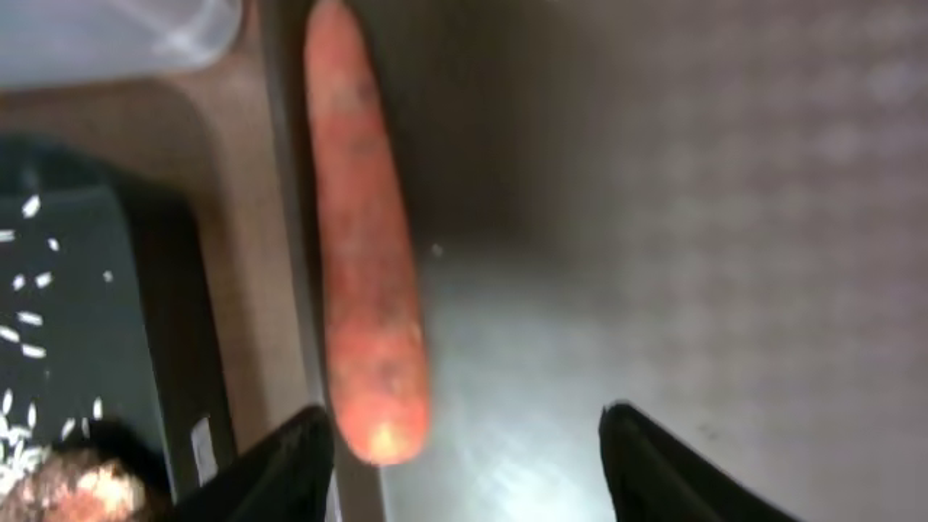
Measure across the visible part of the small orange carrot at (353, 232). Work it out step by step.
Real size ≈ 2.5 cm
Opposite edges: (319, 235), (408, 229)
Size in the image = √((408 − 319)² + (235 − 229)²) = 89 px
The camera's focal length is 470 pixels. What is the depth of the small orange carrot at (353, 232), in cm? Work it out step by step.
Depth = focal length × real size / size in the image = 470 × 2.5 / 89 = 13.2 cm
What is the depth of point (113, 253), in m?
0.149
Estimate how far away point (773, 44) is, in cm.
14.6
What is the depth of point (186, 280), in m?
0.137
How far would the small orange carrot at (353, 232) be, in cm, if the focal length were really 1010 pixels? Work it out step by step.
Depth = focal length × real size / size in the image = 1010 × 2.5 / 89 = 28.4 cm
